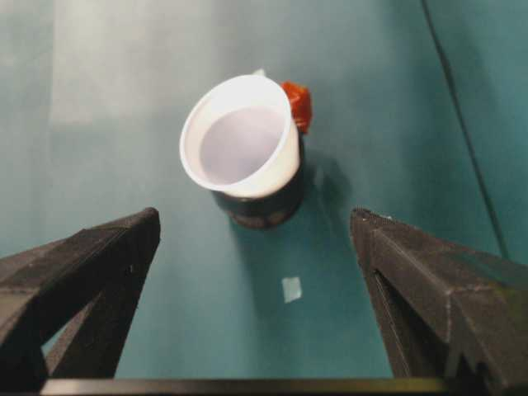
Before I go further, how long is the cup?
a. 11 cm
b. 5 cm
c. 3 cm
a.
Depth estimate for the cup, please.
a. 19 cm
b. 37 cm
b.
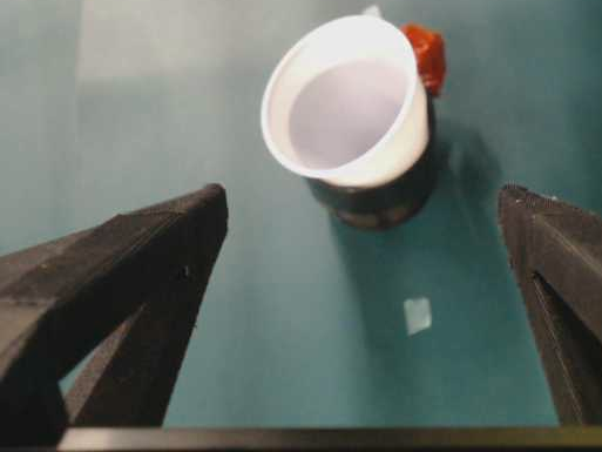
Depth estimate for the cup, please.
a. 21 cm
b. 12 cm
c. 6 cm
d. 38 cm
d.
